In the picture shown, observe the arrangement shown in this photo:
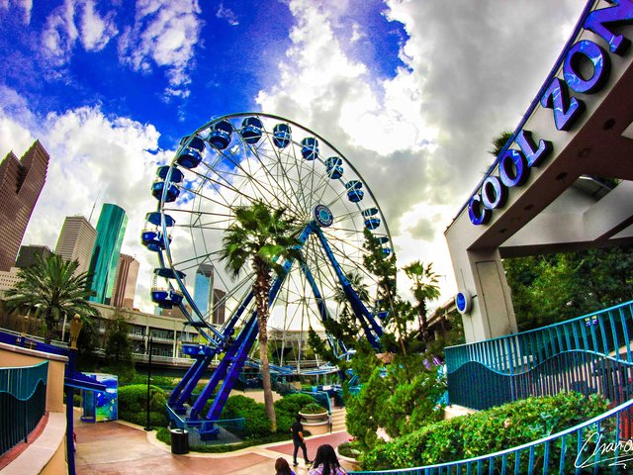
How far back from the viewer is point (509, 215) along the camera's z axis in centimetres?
893

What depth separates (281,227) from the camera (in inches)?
808

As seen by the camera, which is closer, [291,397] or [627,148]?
[627,148]

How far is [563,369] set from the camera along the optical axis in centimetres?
659

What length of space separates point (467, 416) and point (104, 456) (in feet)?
40.5

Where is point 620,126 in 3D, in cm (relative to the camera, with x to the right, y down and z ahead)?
(475, -174, 634)

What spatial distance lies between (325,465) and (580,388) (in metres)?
3.99

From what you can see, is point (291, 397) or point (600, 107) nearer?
point (600, 107)

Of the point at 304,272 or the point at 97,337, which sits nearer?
the point at 304,272

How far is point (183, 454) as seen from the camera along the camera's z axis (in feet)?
45.1

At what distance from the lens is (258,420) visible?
717 inches

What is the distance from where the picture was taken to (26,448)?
505 centimetres

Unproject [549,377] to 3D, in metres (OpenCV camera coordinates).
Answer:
(4.01, 2.41, 6.97)

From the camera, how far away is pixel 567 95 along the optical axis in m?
6.50

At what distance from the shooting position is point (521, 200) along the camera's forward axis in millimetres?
8322

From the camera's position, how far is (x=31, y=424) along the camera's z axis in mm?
6087

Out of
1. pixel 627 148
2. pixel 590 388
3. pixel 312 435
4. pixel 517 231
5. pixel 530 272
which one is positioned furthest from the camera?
pixel 530 272

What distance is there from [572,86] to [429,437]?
5.76 meters

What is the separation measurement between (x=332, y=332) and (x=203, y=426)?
9.61 meters

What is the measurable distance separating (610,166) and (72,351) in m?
11.2

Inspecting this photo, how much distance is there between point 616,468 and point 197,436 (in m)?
15.5

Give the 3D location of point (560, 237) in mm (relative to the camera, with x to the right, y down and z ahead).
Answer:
(6616, -15, 10981)

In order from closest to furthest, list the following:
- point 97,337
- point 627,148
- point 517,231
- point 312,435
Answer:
point 627,148, point 517,231, point 312,435, point 97,337
